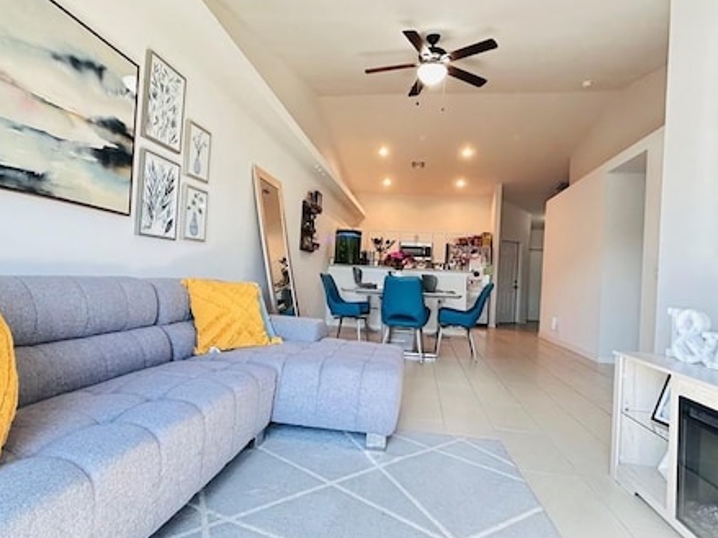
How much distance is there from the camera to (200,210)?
3338 millimetres

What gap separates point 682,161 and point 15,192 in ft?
11.1

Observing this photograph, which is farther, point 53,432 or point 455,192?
point 455,192

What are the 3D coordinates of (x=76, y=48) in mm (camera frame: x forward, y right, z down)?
(2023, -1318, -1024)

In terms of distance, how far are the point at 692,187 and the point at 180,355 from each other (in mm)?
2946

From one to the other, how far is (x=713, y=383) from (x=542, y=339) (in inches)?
249

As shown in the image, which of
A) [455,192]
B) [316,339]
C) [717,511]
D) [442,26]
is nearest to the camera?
[717,511]

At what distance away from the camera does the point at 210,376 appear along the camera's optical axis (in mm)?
1881

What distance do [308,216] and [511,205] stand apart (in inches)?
246

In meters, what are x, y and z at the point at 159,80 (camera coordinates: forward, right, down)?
(2.71, -1.24, -1.16)

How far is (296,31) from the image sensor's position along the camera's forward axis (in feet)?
14.2

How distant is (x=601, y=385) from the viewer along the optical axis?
412 centimetres

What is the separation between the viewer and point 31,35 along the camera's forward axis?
181 cm

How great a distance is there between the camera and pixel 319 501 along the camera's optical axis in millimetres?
1738

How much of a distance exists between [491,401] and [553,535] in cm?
181

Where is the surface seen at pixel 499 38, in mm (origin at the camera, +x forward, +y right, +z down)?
(4379, 1336, -2211)

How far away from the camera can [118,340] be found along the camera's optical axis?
6.49 ft

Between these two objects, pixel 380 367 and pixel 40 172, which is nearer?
pixel 40 172

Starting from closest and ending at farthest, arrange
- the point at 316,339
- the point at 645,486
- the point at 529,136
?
1. the point at 645,486
2. the point at 316,339
3. the point at 529,136

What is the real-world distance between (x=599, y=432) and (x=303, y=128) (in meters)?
4.64

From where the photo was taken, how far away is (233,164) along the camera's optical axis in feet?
12.9

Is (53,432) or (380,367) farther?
(380,367)

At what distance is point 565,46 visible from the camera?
15.0ft
